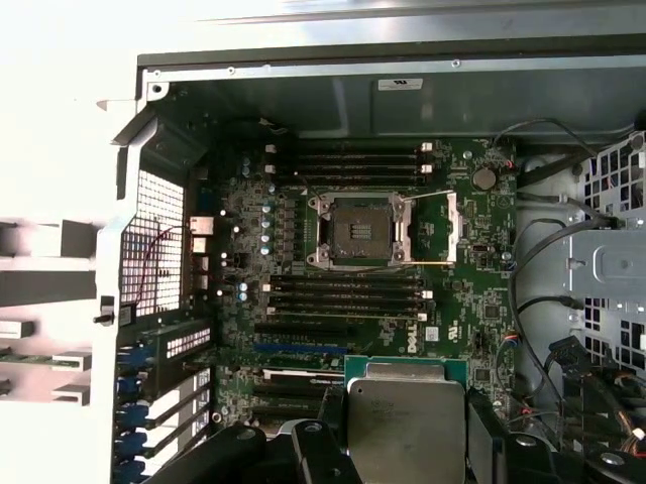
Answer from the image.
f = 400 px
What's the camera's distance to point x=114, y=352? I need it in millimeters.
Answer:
Roughly 253 mm from the viewpoint.
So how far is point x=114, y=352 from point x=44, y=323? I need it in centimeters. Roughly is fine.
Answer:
roughly 25 cm
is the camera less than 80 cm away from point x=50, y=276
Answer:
yep
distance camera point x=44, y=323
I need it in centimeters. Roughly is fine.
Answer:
Roughly 44 cm.
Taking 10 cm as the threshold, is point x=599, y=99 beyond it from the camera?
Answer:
yep
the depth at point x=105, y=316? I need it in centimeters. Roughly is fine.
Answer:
Around 25 cm.
